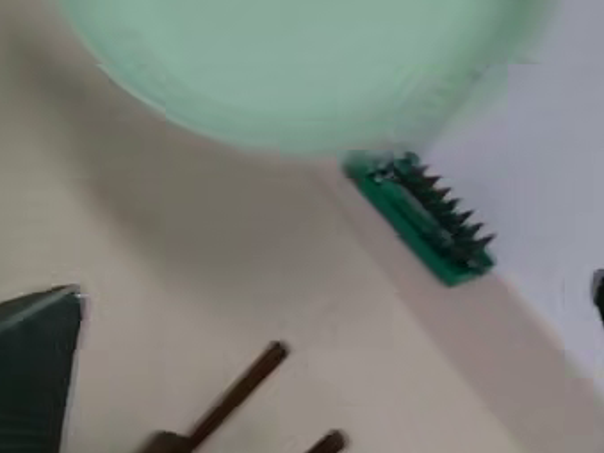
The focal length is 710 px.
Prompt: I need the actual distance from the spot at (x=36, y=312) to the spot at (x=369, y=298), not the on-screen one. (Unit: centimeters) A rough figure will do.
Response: Looks like 42 centimeters.

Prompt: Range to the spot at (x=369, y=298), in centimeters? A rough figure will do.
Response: About 50 centimeters from the camera.

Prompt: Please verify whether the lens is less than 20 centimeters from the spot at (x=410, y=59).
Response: no

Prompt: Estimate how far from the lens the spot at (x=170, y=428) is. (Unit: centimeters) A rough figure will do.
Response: Looks like 31 centimeters.

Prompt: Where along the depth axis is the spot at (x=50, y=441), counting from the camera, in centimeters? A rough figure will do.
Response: About 8 centimeters.

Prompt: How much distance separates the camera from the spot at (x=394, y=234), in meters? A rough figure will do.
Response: The depth is 0.61 meters.

